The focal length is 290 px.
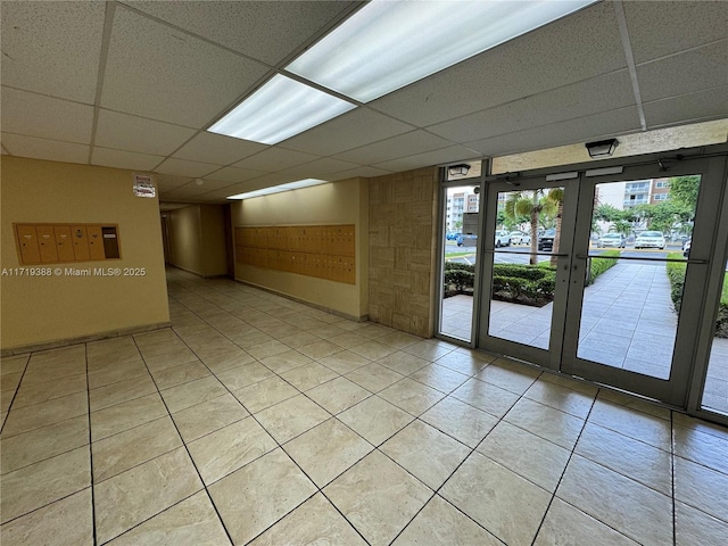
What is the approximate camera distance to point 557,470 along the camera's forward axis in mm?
1888

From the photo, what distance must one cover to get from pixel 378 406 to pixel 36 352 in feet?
14.5

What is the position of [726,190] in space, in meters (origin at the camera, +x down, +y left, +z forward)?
(-0.64, -2.81, 2.24)

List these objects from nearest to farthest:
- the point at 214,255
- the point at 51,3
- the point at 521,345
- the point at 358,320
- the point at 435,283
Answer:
1. the point at 51,3
2. the point at 521,345
3. the point at 435,283
4. the point at 358,320
5. the point at 214,255

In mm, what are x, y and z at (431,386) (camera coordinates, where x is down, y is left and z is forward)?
(1140, -682, 2900)

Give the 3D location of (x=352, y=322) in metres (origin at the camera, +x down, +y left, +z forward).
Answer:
(0.85, 0.21, 4.95)

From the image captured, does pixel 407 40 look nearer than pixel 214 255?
Yes

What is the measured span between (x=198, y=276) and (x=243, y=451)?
8.82 meters

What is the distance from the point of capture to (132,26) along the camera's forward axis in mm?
1250

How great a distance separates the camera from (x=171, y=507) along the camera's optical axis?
161 cm

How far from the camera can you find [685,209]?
96.2 inches

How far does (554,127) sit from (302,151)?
93.6 inches

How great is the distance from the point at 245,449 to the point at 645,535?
2.36m

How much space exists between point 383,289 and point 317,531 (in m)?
3.44

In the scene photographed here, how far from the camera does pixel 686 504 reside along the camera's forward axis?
5.44 feet

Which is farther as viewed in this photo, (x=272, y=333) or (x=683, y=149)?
(x=272, y=333)

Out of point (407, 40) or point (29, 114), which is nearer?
point (407, 40)

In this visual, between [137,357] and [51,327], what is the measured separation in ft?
4.54

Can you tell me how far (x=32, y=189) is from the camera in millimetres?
3527

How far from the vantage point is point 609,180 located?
9.03ft

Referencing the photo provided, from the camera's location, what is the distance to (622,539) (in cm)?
146

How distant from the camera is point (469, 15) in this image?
1229 millimetres

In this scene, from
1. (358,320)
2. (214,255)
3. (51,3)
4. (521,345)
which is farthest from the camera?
(214,255)
